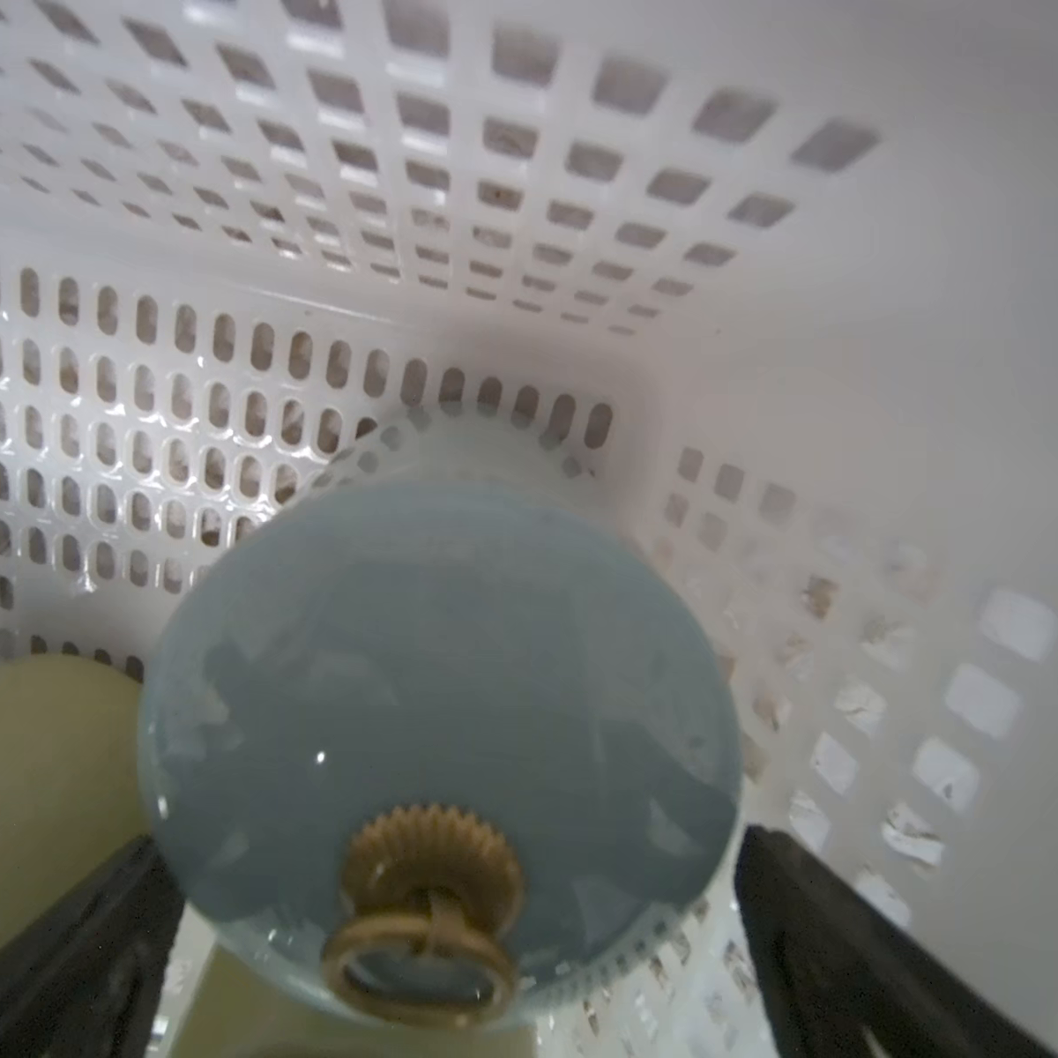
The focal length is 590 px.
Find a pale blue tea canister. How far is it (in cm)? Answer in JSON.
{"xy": [443, 740], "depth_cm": 6.8}
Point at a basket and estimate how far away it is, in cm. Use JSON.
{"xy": [167, 248], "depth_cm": 13.5}
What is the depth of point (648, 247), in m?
0.086
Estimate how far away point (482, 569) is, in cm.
6.6
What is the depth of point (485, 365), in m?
0.145
